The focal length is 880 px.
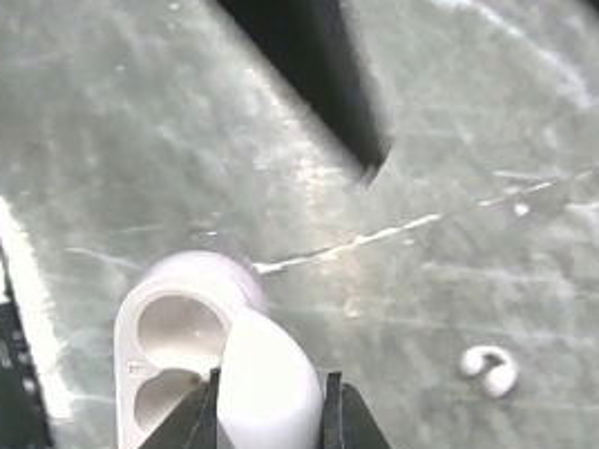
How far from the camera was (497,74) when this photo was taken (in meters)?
0.47

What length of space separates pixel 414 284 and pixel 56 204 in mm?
182

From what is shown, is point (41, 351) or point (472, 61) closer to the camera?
point (41, 351)

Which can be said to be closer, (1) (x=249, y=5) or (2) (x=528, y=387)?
(1) (x=249, y=5)

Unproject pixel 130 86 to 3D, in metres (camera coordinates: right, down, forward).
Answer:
(-0.086, -0.070, 0.458)

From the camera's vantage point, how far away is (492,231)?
44.8 centimetres

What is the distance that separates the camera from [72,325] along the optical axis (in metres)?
0.42

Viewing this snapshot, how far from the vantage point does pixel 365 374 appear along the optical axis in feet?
1.39

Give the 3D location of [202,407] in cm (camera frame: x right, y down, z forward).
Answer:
(-1.4, 2.7, 12.7)

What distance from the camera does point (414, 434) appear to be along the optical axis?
41.8 cm

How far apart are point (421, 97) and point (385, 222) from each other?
0.07 metres

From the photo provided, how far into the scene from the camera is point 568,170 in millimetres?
459

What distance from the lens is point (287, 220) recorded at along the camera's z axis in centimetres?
44.4

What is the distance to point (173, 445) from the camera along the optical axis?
0.11 m

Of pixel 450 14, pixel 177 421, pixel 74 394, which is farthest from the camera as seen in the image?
pixel 450 14

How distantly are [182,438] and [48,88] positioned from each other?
14.76 inches

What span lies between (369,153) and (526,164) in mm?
286

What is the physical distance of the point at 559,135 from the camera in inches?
18.28

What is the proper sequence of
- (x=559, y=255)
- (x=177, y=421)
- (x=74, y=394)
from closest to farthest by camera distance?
(x=177, y=421), (x=74, y=394), (x=559, y=255)

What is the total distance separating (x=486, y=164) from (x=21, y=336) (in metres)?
0.25

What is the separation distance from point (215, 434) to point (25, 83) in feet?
1.22

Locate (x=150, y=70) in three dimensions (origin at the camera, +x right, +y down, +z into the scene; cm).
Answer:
(-7.6, -7.9, 46.1)

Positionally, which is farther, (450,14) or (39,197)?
(450,14)
